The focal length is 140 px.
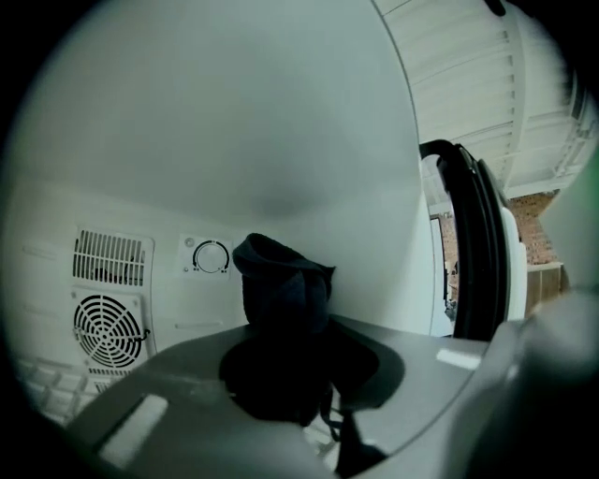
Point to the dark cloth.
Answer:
(281, 281)

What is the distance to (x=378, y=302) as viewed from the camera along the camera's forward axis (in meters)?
0.082

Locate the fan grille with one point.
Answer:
(108, 326)

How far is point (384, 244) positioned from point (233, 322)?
199 millimetres

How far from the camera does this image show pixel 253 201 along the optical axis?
0.122 m

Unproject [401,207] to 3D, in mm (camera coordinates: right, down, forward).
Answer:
(63, -24, 80)

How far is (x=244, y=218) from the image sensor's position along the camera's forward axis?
15.8 centimetres

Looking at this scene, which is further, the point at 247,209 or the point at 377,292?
the point at 247,209

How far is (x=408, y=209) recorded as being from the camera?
0.255ft

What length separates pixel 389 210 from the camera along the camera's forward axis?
0.278 ft

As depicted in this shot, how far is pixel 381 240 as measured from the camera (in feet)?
0.283

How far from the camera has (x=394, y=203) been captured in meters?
0.083

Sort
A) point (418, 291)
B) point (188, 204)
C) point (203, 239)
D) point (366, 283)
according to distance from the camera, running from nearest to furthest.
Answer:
point (418, 291) → point (366, 283) → point (188, 204) → point (203, 239)

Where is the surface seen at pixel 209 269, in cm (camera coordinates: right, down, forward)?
(-11.8, 3.3, 15.3)

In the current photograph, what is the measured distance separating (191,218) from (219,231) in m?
0.038

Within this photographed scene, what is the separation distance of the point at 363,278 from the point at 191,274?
0.586 feet

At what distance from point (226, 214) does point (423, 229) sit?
0.183m

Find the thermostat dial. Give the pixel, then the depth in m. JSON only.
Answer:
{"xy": [211, 255], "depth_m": 0.156}

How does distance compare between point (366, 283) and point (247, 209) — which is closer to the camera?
point (366, 283)

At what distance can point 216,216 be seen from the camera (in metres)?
0.152
